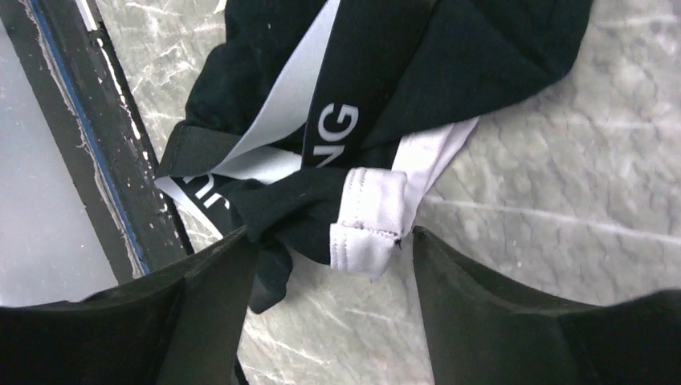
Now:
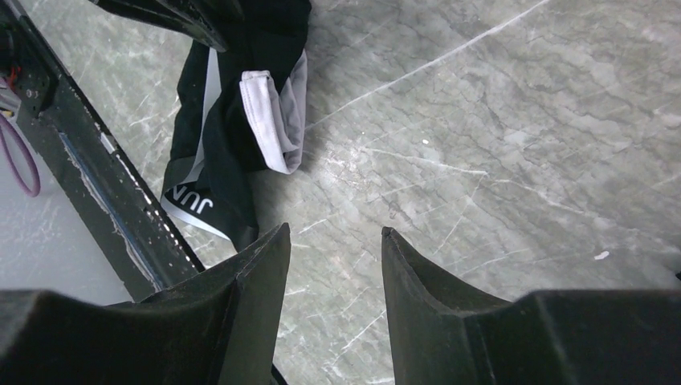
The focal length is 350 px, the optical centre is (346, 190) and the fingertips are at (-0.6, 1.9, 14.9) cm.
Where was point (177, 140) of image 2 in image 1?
[204, 97]
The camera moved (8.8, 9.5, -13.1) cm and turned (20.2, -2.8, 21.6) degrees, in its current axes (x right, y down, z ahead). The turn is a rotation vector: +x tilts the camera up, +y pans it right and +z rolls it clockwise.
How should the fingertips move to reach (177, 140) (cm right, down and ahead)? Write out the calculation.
Same point in image 1: (204, 97)
Lens distortion: small
Corrected for the turn = (204, 97) rotated by (-20.2, 2.8, -21.6) degrees = (223, 274)
Disparity in y = 274 − 140 = 134 px
Pixels from centre = 274 − 190 = 84 px
Depth = (focal length × move down − pixels from centre × move ahead) ÷ disparity = (350 × 9.5 − 84 × (-13.1)) ÷ 134 = (3325 − (-1100.4)) ÷ 134 = 4425.4 ÷ 134 = 33.0 cm
Right of the camera ≈ -16.1 cm
Down from the camera ≈ -4.8 cm
From the fingertips = (right, down, depth) − fingertips = (-16.1, -4.8, 33.0) − (-0.6, 1.9, 14.9) = (-15.5, -6.7, 18.1) cm
Between the fingers? no
